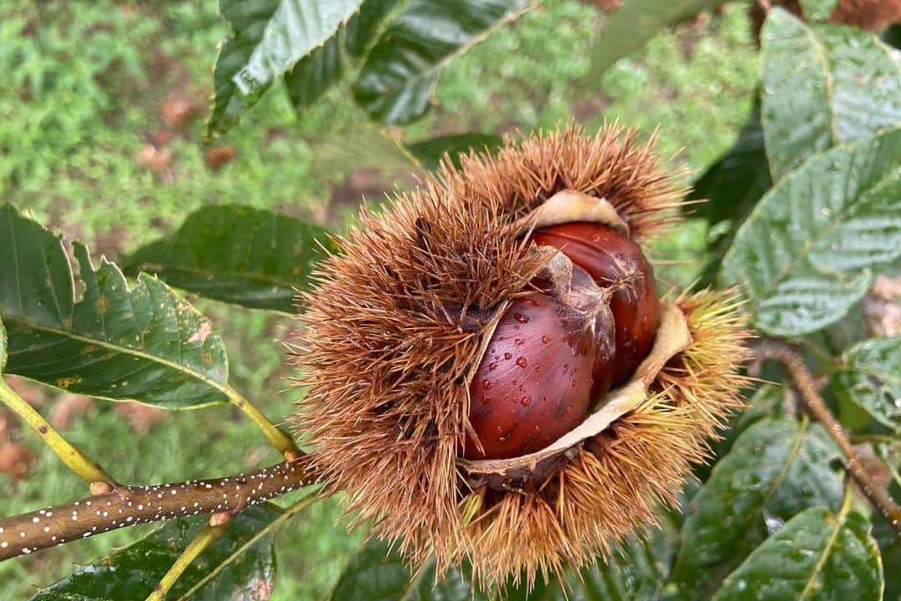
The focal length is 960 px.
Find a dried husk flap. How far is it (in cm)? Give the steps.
Location: (594, 422)
Edge pixels: (473, 487), (689, 332)
Size in the image = sqrt((689 - 473)^2 + (487 - 332)^2) = 266 px
Actual size: about 4.8 cm
Depth = focal length * actual size / size in the image = 960 * 4.8 / 266 = 17.3 cm
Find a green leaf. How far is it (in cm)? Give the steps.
Location: (237, 257)
Edge pixels: (128, 257), (334, 249)
Size in the image = sqrt((334 - 128)^2 + (257 - 249)^2) = 206 px
Actual size: about 4.7 cm
Depth = focal length * actual size / size in the image = 960 * 4.7 / 206 = 21.9 cm
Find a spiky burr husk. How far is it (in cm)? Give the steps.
Location: (436, 345)
Edge pixels: (458, 562), (537, 136)
Size in the image = sqrt((537 - 458)^2 + (562 - 136)^2) = 433 px
Actual size: about 7.7 cm
Depth = focal length * actual size / size in the image = 960 * 7.7 / 433 = 17.1 cm
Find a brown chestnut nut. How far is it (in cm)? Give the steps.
Location: (531, 381)
Edge pixels: (495, 457), (563, 305)
Size in the image = sqrt((563 - 495)^2 + (457 - 305)^2) = 167 px
Actual size: about 2.9 cm
Depth = focal length * actual size / size in the image = 960 * 2.9 / 167 = 16.7 cm
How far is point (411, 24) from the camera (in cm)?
23.2
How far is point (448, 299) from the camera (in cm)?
16.5
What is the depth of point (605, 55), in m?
0.280
